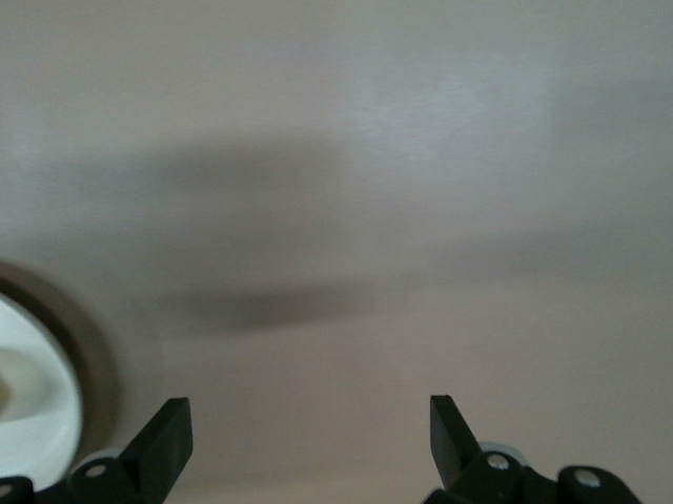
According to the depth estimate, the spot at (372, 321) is 0.298 metres from the camera.
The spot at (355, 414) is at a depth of 0.318 metres.
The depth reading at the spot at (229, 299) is 0.294 metres.
